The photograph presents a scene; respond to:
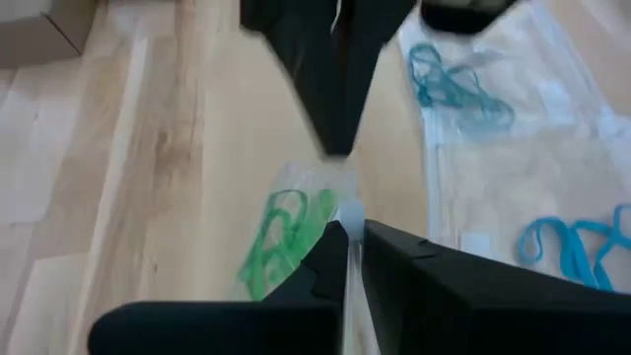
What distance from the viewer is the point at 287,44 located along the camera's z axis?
130 millimetres

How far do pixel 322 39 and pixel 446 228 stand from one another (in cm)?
17.1

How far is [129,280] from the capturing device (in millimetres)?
231

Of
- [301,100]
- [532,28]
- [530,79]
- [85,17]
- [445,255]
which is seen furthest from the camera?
[85,17]

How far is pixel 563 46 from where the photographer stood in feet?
0.995

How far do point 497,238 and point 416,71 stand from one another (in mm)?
168

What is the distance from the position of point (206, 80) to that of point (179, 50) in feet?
0.205

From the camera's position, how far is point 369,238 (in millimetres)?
90

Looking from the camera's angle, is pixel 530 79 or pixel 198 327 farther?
pixel 530 79

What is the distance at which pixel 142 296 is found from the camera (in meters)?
0.226

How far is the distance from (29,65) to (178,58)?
17.7 cm

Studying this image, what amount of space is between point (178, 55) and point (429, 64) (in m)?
0.262

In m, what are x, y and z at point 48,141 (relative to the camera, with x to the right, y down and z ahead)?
(-0.256, -0.037, 0.303)

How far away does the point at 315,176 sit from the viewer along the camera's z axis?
26.0 centimetres

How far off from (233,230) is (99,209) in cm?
11.9

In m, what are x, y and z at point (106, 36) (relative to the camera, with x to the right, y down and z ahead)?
(-0.247, -0.168, 0.373)

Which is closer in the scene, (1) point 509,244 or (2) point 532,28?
(1) point 509,244

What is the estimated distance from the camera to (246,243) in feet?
0.779

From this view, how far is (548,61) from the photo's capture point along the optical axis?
0.296 metres

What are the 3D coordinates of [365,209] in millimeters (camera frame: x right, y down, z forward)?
(36, 22, 241)

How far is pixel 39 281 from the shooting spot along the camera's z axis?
237 millimetres

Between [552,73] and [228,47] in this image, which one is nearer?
[552,73]

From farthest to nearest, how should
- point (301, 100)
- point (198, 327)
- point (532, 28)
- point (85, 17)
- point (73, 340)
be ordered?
point (85, 17)
point (532, 28)
point (73, 340)
point (301, 100)
point (198, 327)
